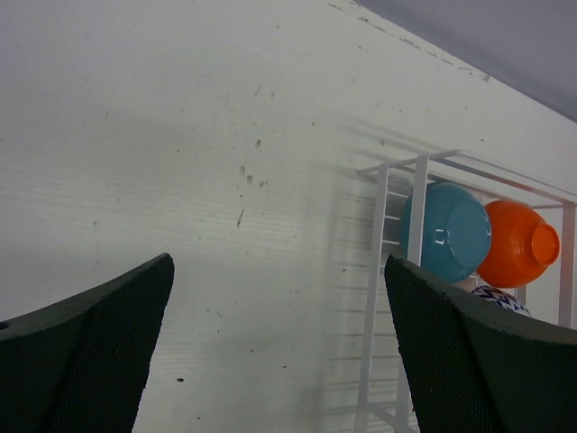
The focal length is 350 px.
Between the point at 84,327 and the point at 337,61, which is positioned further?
the point at 337,61

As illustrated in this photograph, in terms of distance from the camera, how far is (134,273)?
0.122 m

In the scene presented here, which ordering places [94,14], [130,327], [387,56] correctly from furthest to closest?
1. [387,56]
2. [94,14]
3. [130,327]

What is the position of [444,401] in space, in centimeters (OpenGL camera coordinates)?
(4.0, -4.9, -9.3)

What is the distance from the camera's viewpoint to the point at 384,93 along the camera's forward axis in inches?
17.22

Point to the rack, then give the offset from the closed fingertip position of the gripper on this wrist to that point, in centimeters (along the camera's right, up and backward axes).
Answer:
(419,180), offset (12.2, 5.9, -16.9)

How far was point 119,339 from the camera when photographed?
0.344 feet

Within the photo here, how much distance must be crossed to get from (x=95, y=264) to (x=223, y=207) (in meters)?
0.120

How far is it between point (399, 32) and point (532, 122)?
0.987 feet

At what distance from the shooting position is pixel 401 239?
14.71 inches

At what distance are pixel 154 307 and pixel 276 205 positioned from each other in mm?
242

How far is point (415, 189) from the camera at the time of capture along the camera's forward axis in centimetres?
32.2

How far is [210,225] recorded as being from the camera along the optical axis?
33.5 cm

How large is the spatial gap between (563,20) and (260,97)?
0.397 metres

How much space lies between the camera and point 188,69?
329mm

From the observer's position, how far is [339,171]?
0.403 metres

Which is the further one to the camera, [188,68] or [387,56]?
[387,56]

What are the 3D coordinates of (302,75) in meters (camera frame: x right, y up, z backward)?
(0.009, 0.158, -0.385)
